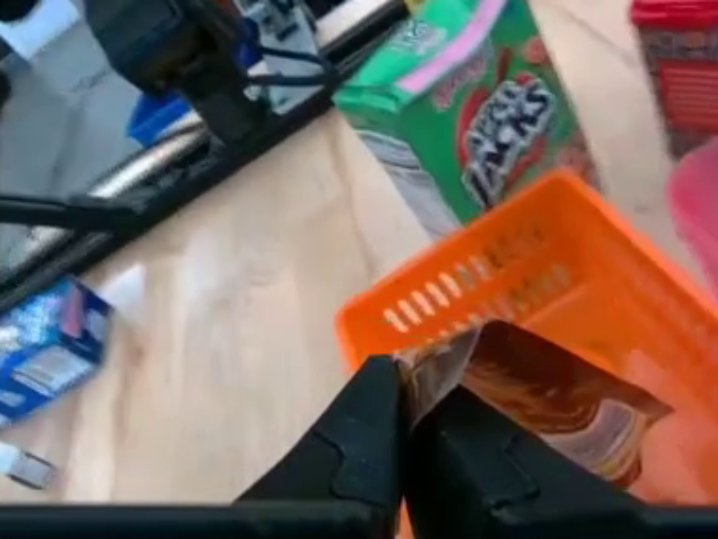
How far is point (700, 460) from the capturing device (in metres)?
0.204

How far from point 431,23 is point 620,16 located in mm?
202

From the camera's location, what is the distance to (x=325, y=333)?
341 millimetres

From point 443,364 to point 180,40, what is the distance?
1.366 feet

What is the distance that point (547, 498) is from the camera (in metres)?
0.060

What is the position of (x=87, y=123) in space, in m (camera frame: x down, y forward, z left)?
(-0.861, 3.531, 1.606)

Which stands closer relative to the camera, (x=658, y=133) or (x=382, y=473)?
(x=382, y=473)

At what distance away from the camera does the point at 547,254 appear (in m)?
0.258

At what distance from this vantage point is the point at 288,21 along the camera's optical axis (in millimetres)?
600

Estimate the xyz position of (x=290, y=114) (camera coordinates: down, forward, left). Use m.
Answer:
(-0.127, 0.499, 0.057)

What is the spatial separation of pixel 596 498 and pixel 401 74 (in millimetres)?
189

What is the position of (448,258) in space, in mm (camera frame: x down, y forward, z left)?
(-5, 250, -36)

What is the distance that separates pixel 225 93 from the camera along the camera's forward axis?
0.487 m

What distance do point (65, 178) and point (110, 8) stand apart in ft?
9.864

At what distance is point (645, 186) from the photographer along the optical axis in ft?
0.953

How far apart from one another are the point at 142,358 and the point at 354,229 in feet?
0.583

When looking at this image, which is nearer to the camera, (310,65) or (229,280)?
(229,280)

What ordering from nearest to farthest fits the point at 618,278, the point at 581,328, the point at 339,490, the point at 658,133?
1. the point at 339,490
2. the point at 618,278
3. the point at 581,328
4. the point at 658,133

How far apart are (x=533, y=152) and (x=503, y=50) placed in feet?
0.145

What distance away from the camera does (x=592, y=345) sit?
252 mm

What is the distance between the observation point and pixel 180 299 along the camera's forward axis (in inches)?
17.53

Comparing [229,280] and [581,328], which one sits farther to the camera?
[229,280]

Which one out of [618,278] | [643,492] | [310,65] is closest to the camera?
[643,492]
